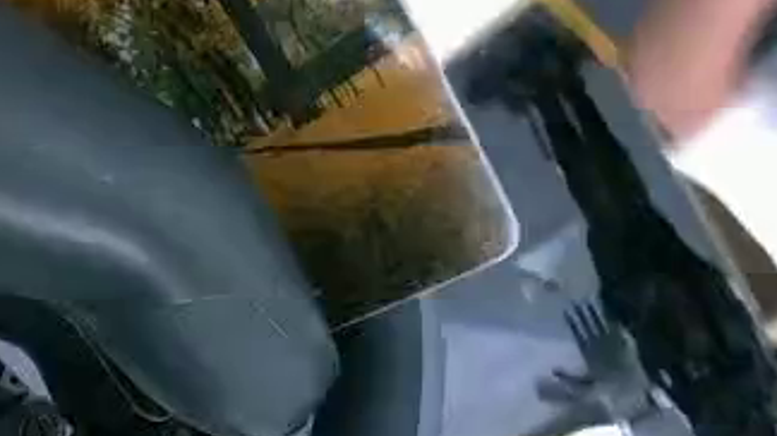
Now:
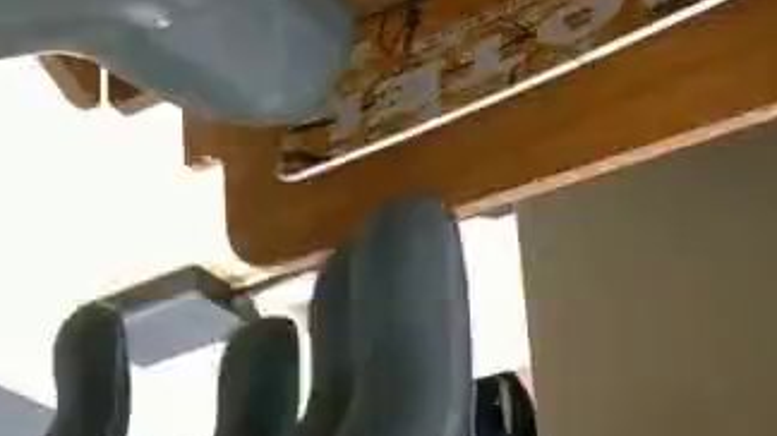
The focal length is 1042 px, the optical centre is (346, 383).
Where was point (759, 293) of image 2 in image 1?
out of view
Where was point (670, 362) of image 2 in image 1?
out of view
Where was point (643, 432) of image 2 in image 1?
out of view
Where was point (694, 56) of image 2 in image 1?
out of view
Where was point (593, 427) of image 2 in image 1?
out of view
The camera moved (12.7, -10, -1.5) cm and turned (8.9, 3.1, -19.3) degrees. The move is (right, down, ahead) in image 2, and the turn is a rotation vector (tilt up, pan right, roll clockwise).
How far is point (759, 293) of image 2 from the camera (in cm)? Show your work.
Same point in image 1: out of view, so can't triangulate
Estimated depth ≈ 27.6 cm
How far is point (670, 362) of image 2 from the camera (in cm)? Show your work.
Same point in image 1: out of view, so can't triangulate
Estimated depth ≈ 27.6 cm
